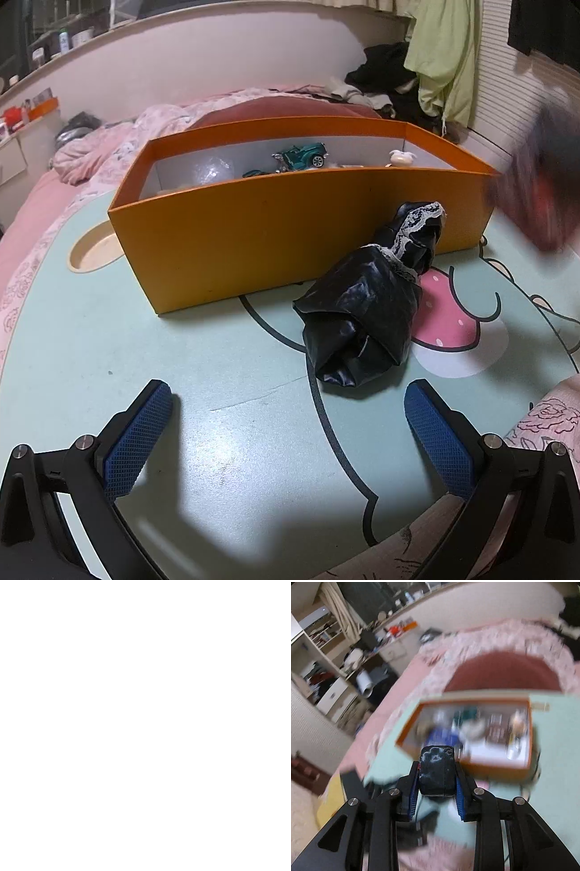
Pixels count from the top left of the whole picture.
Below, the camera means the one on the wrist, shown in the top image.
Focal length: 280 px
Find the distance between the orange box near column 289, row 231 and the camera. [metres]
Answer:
0.125 m
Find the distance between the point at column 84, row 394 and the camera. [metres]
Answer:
0.104 m
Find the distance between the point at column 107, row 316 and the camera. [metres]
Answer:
0.139 m
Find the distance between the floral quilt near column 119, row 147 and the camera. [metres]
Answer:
0.565 m
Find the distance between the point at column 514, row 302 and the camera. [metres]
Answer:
0.148 m
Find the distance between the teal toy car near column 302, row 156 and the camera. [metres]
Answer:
0.198 m
